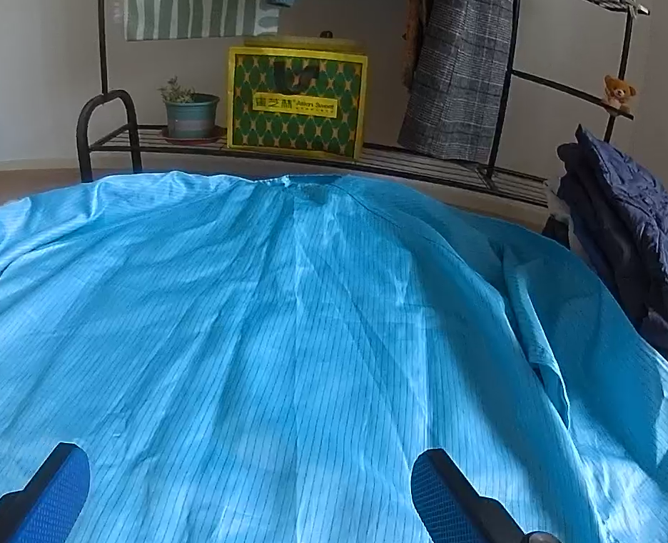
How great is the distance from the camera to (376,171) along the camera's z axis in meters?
1.10

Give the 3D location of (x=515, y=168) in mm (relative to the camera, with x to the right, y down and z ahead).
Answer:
(646, -368, 1428)

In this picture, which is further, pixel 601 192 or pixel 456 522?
pixel 601 192

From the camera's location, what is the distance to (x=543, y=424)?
28.7cm

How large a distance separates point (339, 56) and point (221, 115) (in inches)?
15.84

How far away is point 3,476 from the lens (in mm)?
206

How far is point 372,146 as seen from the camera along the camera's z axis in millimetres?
1273

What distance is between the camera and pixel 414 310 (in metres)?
0.42

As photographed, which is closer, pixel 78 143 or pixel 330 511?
pixel 330 511

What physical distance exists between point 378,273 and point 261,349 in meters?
0.17

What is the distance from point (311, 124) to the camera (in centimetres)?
103.7

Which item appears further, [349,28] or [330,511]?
[349,28]

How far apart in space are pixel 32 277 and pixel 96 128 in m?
1.43

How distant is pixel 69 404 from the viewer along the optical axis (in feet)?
0.89

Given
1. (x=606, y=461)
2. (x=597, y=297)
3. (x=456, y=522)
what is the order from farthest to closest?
(x=597, y=297) → (x=606, y=461) → (x=456, y=522)

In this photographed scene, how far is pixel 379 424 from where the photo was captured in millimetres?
298

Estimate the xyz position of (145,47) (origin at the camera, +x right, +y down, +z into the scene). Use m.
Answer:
(-0.633, -0.842, 1.353)

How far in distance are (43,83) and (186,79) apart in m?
0.67

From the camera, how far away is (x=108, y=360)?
1.035 ft

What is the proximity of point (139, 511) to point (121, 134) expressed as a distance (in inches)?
50.65

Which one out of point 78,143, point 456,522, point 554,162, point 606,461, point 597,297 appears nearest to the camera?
point 456,522

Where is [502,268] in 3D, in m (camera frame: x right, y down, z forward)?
(0.197, -0.007, 0.489)

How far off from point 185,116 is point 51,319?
88.2cm
